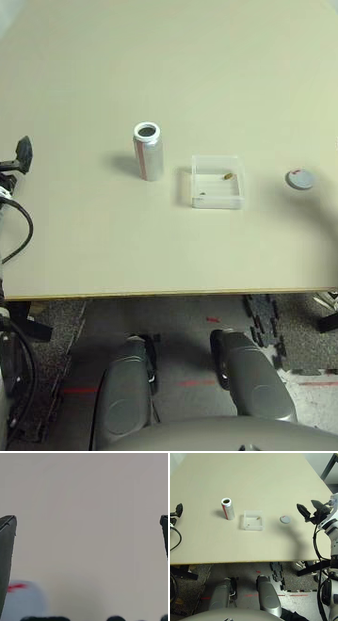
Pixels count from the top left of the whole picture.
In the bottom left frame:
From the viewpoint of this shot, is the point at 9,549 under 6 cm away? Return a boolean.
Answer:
false
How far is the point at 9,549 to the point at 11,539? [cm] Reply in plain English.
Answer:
approx 0.5 cm
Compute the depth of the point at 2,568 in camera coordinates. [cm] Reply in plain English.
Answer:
It's roughly 10.0 cm from the lens.
